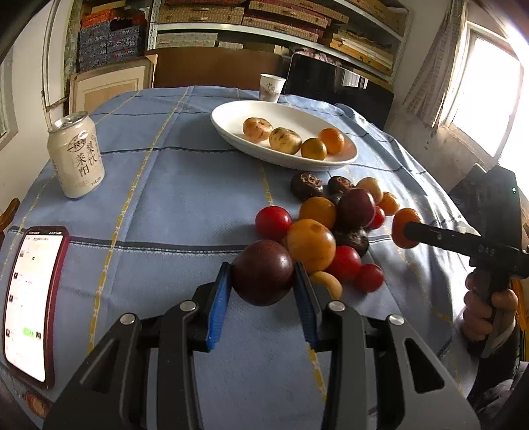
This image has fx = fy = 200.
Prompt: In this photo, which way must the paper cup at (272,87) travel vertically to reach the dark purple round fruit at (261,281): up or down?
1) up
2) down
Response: 2

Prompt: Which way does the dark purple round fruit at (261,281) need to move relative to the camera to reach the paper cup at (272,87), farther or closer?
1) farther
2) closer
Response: 1

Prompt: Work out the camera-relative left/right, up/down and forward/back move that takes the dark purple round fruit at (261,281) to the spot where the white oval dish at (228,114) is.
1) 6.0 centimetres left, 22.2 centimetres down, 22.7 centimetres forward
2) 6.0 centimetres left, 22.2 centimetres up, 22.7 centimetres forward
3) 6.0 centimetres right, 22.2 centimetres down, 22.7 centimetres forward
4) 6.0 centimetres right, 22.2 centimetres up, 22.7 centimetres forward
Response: 2

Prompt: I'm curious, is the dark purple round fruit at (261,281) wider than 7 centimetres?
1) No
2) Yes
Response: 1

